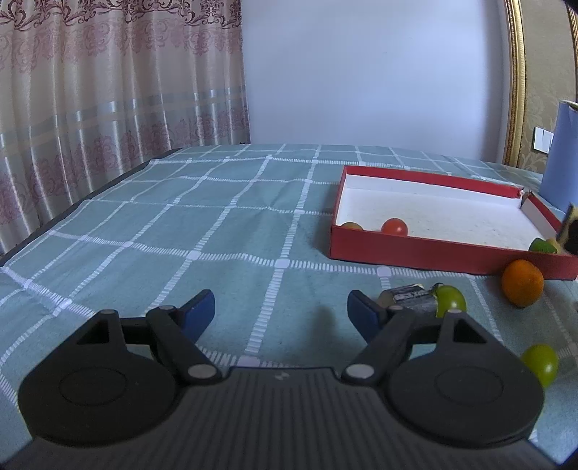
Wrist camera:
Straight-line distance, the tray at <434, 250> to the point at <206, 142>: 1161 mm.
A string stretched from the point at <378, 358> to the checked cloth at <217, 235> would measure 237 mm.
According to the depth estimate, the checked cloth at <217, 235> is 280 mm from the camera.
